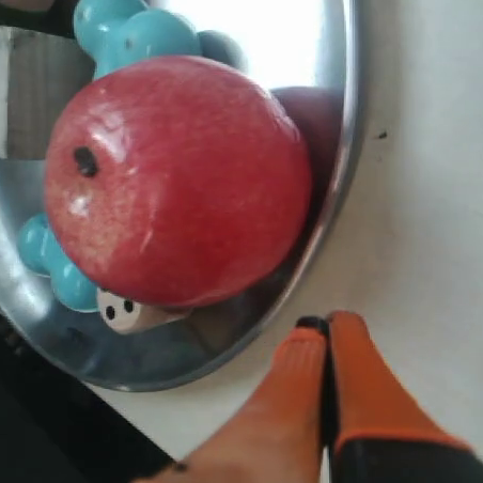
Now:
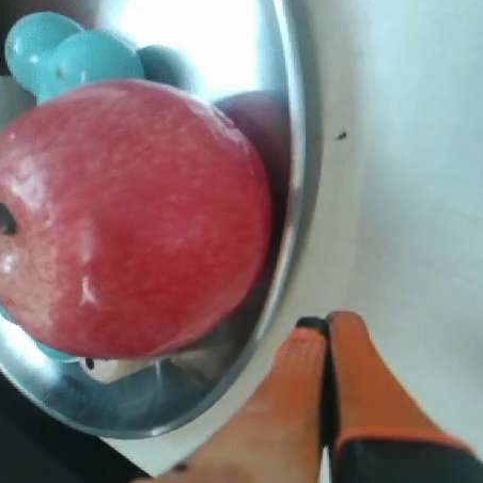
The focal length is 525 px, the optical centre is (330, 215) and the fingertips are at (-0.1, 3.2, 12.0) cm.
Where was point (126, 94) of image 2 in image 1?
[206, 69]
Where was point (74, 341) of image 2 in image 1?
[129, 280]
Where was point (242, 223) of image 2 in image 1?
[290, 198]
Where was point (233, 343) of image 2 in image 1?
[250, 314]
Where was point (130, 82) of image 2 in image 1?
[205, 60]
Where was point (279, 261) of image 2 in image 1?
[312, 239]
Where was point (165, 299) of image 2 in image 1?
[218, 253]
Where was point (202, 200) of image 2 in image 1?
[263, 171]
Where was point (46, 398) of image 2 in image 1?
[49, 346]
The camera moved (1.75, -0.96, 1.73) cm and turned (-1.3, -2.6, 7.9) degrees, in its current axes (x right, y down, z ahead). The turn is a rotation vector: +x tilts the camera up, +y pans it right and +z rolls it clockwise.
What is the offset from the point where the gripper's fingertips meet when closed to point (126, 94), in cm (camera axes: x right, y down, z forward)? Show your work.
Same point in image 1: (206, 69)
Lens distortion: small
Without the rotation = (206, 69) rotated by (1.3, 2.6, -7.9) degrees = (211, 74)
Parallax in x = 211 - 126 = 85 px
Pixels from centre = 211 - 330 = -119 px
Depth = (focal length * move right - pixels from centre * move ahead) / parallax = (525 * 1.75 - (-119) * 1.73) / 85 = (918.75 - (-205.87)) / 85 = 1124.62 / 85 = 13.2 cm
Right of the camera = (x - centre x) * depth / focal length = (126 - 330) * 13.2 / 525 = -5.1 cm
Down from the camera = (y - centre y) * depth / focal length = (94 - 215) * 13.2 / 525 = -3.0 cm
From the fingertips = (right, down, depth) - fingertips = (-5.1, -3.0, 13.2) - (-0.1, 3.2, 12.0) = (-5.0, -6.2, 1.2) cm
Between the fingers? no
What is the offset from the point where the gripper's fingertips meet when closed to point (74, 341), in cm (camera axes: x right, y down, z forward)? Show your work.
Same point in image 1: (129, 280)
Lens distortion: small
Without the rotation = (129, 280) rotated by (1.3, 2.6, -7.9) degrees = (166, 292)
Parallax in x = 166 - 74 = 92 px
Pixels from centre = 166 - 330 = -164 px
Depth = (focal length * move right - pixels from centre * move ahead) / parallax = (525 * 1.75 - (-164) * 1.73) / 92 = (918.75 - (-283.72)) / 92 = 1202.47 / 92 = 13.1 cm
Right of the camera = (x - centre x) * depth / focal length = (74 - 330) * 13.1 / 525 = -6.4 cm
Down from the camera = (y - centre y) * depth / focal length = (341 - 215) * 13.1 / 525 = 3.1 cm
From the fingertips = (right, down, depth) - fingertips = (-6.4, 3.1, 13.1) - (-0.1, 3.2, 12.0) = (-6.3, -0.1, 1.1) cm
Between the fingers? no
